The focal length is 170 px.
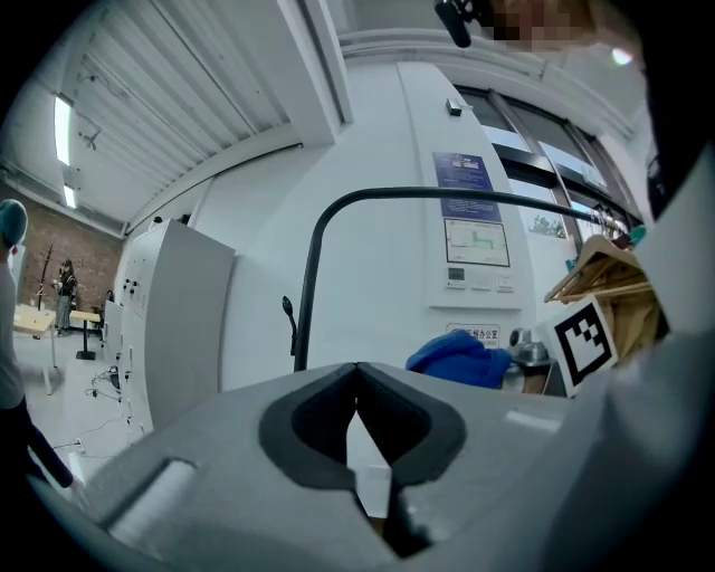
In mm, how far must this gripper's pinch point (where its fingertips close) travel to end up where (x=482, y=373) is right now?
95

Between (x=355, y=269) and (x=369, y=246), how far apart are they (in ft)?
0.410

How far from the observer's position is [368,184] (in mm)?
829

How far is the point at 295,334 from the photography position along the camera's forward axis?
308 millimetres

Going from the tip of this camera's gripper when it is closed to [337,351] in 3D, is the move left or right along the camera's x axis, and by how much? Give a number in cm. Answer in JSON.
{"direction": "left", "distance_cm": 9.4}

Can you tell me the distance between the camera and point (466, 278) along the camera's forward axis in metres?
0.621

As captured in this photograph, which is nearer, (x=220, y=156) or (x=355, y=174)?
(x=355, y=174)

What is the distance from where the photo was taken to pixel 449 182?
72.2 centimetres

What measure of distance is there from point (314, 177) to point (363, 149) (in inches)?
14.34

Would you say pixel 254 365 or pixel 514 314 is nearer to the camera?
pixel 514 314

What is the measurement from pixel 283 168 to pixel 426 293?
1.236 m

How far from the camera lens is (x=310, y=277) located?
32.9 centimetres

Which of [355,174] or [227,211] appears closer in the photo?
[355,174]

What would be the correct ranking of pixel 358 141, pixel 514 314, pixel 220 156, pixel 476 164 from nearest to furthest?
1. pixel 514 314
2. pixel 476 164
3. pixel 358 141
4. pixel 220 156

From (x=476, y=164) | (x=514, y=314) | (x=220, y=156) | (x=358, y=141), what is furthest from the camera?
(x=220, y=156)

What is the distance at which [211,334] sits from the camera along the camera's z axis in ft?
2.367

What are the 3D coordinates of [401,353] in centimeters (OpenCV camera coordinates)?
(17.6, 28.1, 64.3)

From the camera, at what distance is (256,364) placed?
727 mm

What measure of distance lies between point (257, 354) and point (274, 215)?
31.02 inches

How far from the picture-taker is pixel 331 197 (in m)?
0.853

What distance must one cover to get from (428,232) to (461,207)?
0.746 feet

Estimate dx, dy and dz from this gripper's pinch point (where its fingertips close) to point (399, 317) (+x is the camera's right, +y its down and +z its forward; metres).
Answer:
(0.160, 0.084, 0.562)

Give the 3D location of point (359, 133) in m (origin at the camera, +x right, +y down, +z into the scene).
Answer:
(0.006, -1.065, 0.953)

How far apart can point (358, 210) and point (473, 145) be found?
0.879 m

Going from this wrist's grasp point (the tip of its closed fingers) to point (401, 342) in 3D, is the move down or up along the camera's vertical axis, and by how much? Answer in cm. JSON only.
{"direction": "down", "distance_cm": 18.3}

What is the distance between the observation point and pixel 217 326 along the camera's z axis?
76.0 cm

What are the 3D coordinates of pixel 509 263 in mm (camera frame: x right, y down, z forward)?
(674, -95, 598)
